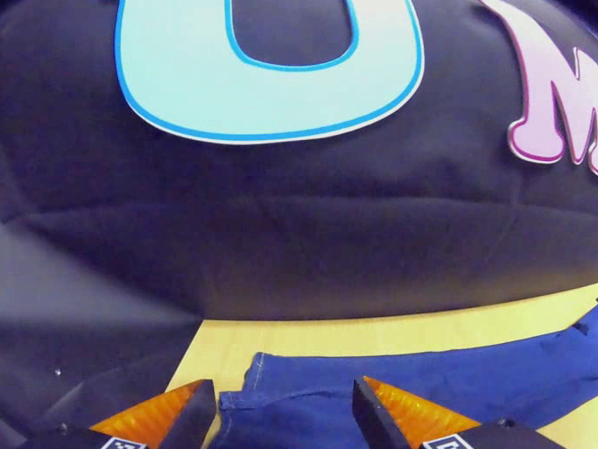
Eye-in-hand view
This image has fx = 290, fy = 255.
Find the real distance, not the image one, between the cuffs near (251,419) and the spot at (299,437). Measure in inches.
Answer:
2.6
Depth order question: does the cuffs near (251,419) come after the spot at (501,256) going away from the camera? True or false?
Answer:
false
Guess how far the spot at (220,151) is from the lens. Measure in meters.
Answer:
0.272
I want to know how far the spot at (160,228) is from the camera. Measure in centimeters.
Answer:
33.4
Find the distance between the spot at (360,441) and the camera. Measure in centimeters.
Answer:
21.6
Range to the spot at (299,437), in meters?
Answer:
0.229
